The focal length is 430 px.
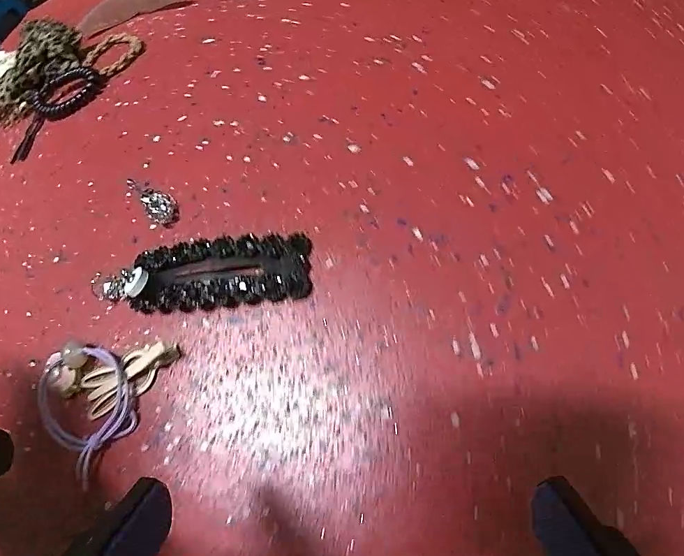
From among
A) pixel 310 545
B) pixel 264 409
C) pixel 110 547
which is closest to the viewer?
pixel 110 547

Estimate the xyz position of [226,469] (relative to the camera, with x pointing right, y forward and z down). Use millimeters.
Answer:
(-44, 146, 70)

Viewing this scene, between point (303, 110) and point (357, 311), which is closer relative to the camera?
point (357, 311)

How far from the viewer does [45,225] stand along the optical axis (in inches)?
8.29

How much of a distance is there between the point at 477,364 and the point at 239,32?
24.2 cm

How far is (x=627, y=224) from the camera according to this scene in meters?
0.157

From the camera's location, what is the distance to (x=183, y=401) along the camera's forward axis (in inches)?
6.22

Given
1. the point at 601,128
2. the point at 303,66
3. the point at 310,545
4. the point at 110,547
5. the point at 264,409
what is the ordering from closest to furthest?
the point at 110,547 → the point at 310,545 → the point at 264,409 → the point at 601,128 → the point at 303,66

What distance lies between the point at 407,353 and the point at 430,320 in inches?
0.59

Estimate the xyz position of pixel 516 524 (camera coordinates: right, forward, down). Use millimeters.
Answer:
(62, 123, 84)

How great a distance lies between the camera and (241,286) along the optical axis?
166 mm

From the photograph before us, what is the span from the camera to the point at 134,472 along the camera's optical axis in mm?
150

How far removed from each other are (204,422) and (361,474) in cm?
6.4

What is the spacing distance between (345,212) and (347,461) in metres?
0.098

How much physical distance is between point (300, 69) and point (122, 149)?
108mm

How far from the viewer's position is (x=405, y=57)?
0.682 feet

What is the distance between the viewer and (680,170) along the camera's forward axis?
163 mm

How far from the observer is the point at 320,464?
14.2cm

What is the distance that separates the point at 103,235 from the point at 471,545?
217mm

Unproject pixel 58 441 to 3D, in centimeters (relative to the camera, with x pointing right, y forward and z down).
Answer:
(-12.8, 15.1, 6.6)

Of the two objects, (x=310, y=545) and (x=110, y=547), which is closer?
(x=110, y=547)

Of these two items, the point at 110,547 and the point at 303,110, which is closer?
the point at 110,547

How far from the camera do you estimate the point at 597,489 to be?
4.81 inches
